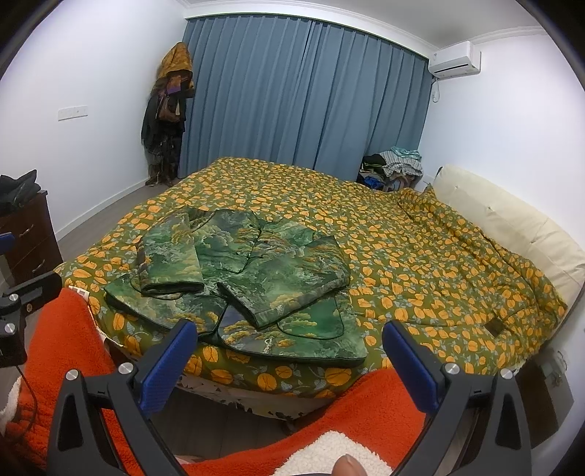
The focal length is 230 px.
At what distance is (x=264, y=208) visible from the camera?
40.04 inches

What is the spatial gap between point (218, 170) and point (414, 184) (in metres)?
2.25

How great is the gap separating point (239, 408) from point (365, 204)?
4.586 ft

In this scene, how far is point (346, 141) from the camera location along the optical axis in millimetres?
2361

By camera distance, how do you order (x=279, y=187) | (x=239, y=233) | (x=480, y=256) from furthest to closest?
(x=279, y=187) → (x=480, y=256) → (x=239, y=233)

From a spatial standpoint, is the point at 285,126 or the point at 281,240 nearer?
the point at 281,240

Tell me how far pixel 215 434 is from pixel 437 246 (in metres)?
1.37

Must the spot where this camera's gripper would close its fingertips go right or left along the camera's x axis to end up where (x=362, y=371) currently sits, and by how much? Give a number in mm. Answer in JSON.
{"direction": "right", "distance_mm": 147}

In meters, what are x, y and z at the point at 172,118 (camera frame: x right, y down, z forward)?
(-1.240, -1.438, 1.855)

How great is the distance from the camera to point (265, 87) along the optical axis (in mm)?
2090

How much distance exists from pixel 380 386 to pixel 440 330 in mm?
374

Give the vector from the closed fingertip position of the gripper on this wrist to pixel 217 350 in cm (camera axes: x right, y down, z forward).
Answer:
(-13.0, 13.9, 23.8)

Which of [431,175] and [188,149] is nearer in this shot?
[431,175]

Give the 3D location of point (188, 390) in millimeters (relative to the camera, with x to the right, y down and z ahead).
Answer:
(-243, 329, 431)

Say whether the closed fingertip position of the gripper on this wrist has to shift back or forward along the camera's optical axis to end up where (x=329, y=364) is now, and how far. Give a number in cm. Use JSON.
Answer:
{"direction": "forward", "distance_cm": 24.7}

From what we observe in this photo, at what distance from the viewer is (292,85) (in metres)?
2.07

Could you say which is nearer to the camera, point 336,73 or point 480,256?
point 480,256

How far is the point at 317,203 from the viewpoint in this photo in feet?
4.06

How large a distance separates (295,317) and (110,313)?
40.2 cm

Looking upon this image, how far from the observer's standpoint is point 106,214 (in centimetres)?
161.7

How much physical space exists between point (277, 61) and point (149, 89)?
59.71 inches

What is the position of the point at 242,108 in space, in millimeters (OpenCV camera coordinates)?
(-550, -1713, 2242)

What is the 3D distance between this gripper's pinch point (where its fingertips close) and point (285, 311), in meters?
0.33

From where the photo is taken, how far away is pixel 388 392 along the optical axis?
279 millimetres

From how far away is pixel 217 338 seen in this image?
0.37m

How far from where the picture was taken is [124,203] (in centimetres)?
188.3

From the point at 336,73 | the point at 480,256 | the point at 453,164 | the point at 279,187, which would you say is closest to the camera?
the point at 480,256
